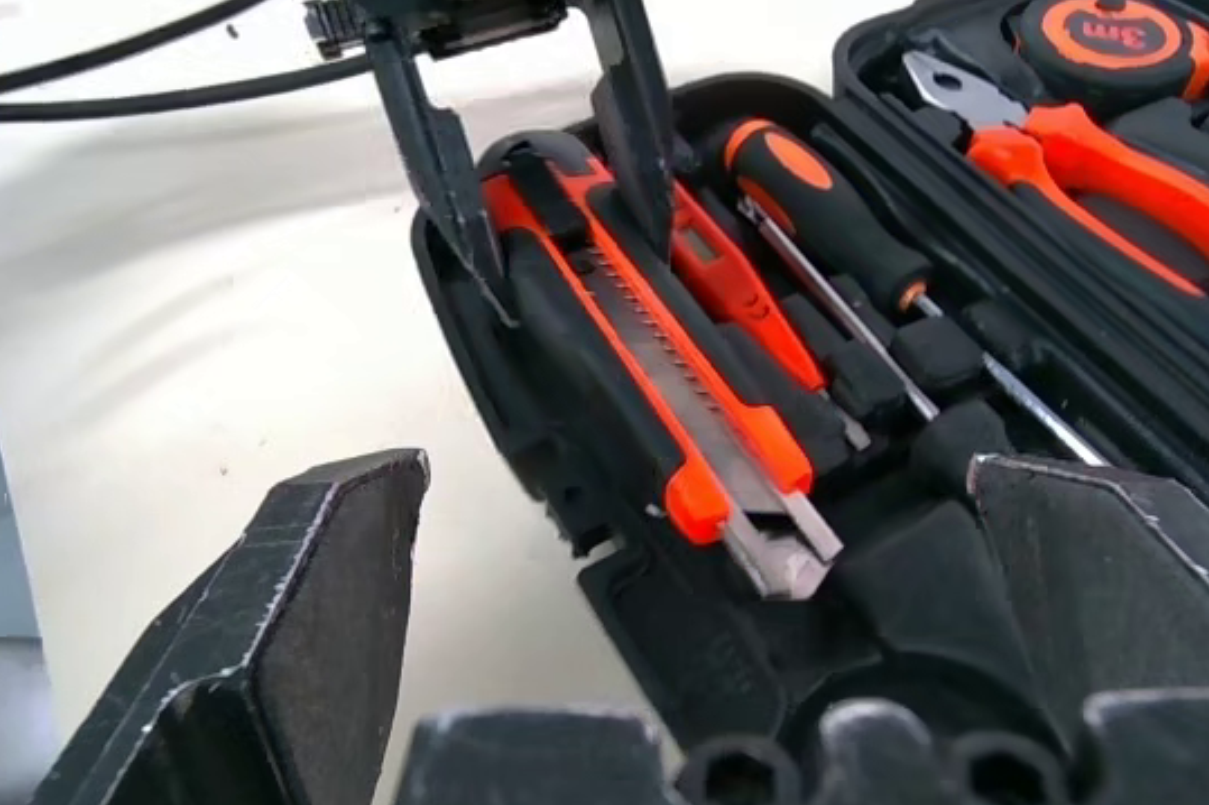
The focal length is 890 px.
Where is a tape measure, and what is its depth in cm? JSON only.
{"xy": [1102, 21], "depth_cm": 29.9}
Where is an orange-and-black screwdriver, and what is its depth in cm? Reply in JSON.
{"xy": [833, 198], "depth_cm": 25.7}
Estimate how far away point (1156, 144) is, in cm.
26.4
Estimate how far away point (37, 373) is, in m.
0.271
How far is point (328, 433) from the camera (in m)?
0.248
